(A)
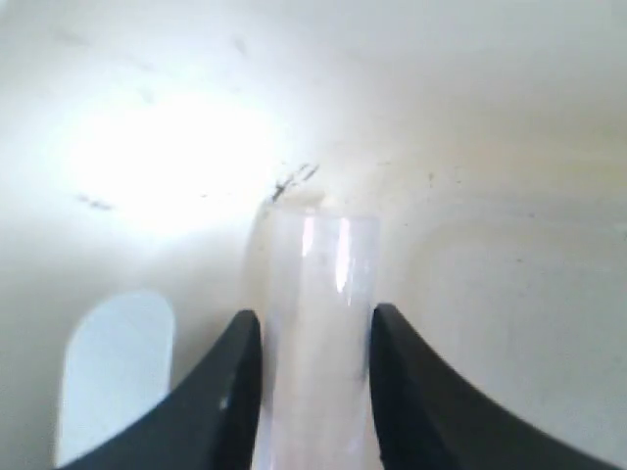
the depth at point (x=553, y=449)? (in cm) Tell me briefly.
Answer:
About 6.6 centimeters from the camera.
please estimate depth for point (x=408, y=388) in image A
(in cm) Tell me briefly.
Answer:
The depth is 8.8 centimeters.
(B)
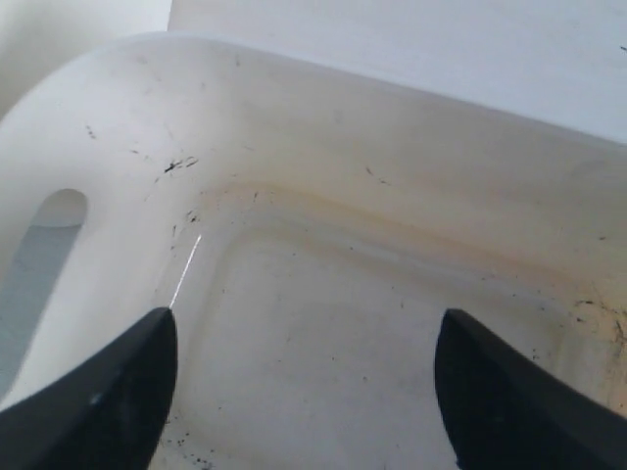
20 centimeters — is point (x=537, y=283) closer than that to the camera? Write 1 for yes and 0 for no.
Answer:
0
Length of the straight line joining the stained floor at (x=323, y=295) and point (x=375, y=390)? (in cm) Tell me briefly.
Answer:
roughly 5.2 centimeters
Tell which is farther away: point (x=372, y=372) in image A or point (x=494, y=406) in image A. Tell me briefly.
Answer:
Point (x=372, y=372) in image A is more distant.
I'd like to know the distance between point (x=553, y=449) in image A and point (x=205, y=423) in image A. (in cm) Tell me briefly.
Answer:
Just about 4.9 centimeters.
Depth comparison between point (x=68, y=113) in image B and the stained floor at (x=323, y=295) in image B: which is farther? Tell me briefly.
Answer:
That would be the stained floor at (x=323, y=295) in image B.
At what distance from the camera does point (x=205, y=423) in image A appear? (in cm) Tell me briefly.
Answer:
About 7.3 centimeters.
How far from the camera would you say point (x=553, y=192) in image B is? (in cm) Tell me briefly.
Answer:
I'd estimate 15.6 centimeters.
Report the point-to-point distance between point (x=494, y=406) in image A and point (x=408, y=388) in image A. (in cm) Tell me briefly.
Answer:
Close to 1.5 centimeters.
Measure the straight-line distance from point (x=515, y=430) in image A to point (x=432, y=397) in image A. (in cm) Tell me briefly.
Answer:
~1.3 centimeters
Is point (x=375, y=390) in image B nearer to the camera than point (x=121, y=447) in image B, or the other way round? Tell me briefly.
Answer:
Point (x=121, y=447) in image B is closer to the camera.
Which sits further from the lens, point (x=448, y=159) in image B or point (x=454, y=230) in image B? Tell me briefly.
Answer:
Point (x=454, y=230) in image B, it's more distant.
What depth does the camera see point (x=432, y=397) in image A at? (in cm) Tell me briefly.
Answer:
Point (x=432, y=397) in image A sits about 8.0 centimeters away.
